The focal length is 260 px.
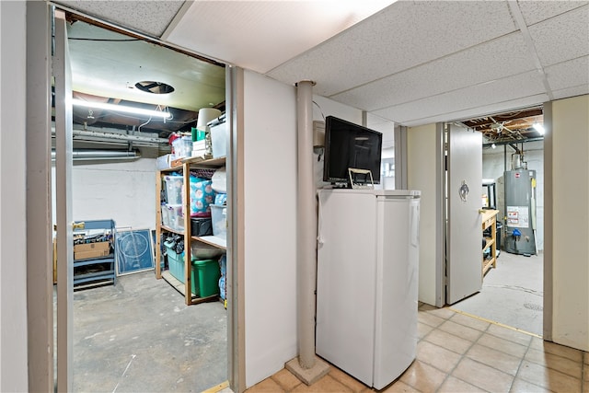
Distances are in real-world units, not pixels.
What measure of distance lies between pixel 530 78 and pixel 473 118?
3.42 feet

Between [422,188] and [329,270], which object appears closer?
[329,270]

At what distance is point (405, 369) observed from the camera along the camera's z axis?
76.6 inches

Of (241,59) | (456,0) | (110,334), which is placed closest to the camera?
(456,0)

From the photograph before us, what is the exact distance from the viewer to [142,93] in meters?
2.84

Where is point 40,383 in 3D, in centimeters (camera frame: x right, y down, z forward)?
(-108, 79, 111)

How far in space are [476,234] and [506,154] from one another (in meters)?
4.26

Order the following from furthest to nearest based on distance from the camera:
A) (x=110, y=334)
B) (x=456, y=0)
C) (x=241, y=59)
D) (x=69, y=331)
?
1. (x=110, y=334)
2. (x=241, y=59)
3. (x=69, y=331)
4. (x=456, y=0)

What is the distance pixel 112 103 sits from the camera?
3162 millimetres

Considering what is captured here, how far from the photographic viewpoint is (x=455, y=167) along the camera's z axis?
307cm

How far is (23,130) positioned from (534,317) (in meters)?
4.35

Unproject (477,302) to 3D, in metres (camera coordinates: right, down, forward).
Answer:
(2.24, 1.30, 3.21)

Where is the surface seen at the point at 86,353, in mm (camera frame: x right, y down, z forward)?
(-1722, 1300, 2158)

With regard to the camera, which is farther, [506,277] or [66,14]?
[506,277]

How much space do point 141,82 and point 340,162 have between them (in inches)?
83.7

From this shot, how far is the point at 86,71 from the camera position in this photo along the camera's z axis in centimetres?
230

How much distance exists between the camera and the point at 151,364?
2.02 meters

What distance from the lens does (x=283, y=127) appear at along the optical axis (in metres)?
2.00

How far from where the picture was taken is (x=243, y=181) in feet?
5.85

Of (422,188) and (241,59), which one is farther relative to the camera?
(422,188)

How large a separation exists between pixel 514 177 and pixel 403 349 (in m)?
5.70

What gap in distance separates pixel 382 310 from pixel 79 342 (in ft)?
8.54

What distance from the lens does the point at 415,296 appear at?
2.04 meters
